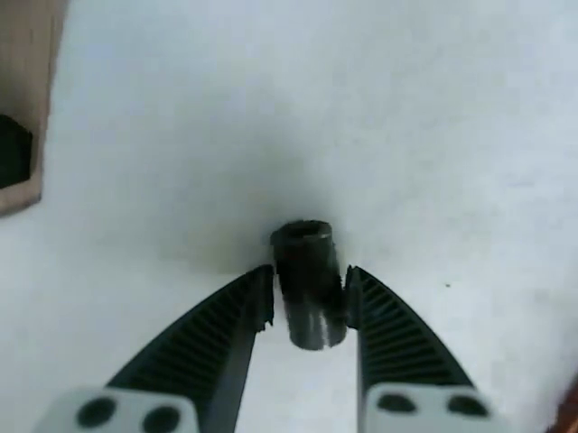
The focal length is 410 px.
What depth does the camera see pixel (x=345, y=129) at in millimetres? Roughly is fine. Leave out the unit.
Answer: 141
If I'm looking through this camera, how far away is the black sleeve seen at (x=306, y=299) in millimetres? Roughly is fine. Leave out the unit.
Answer: 124
Could you work out the distance between the black sleeve seen at (x=306, y=299) and pixel (x=293, y=55) in millimetres? Roughly is fine. Leave out the unit.
Answer: 78
Are the camera and pixel (x=143, y=271) less than 80 mm apart? Write 1 for yes and 0 for no.
Answer: 0
how far away is pixel (x=195, y=86) from the camera in this shot
Measure in millimetres. Roughly is fine. Leave out the unit.
Answer: 128
What's the distance from my viewpoint to pixel (x=43, y=44) in millimetres? Roughly is fine. Leave out the unit.
Answer: 115
